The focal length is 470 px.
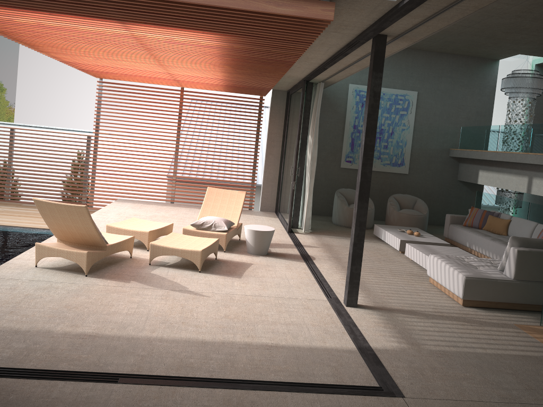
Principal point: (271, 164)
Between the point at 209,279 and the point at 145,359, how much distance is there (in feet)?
6.95

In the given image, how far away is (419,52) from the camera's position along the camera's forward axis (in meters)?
11.5

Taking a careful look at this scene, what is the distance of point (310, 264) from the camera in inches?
267

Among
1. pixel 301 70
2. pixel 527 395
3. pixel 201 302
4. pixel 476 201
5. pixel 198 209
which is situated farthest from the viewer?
pixel 476 201

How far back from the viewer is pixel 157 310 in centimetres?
450

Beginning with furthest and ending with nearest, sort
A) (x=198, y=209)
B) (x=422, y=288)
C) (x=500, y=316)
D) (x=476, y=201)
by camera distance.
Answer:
(x=476, y=201) > (x=198, y=209) > (x=422, y=288) > (x=500, y=316)

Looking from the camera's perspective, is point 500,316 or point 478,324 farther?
point 500,316

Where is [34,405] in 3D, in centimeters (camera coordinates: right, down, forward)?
(-141, 144, 280)

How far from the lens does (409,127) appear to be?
11.6 metres

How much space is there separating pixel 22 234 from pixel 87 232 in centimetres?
347

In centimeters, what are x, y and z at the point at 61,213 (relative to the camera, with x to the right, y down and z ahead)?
(-236, 55, 527)

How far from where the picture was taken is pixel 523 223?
8.39 meters

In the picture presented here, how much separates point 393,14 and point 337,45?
1.72 metres

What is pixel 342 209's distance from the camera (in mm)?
10228

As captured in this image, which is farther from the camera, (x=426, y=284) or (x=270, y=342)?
(x=426, y=284)

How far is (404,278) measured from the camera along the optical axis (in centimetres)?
650

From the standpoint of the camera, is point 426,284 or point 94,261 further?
point 426,284

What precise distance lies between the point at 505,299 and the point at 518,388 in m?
2.05

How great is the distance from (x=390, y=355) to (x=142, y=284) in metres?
2.74

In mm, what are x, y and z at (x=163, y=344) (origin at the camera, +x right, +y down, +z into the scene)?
(-876, 1466, 3802)

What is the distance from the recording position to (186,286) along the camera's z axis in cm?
530

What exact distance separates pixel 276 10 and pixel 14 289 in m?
3.71

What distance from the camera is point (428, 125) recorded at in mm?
11672
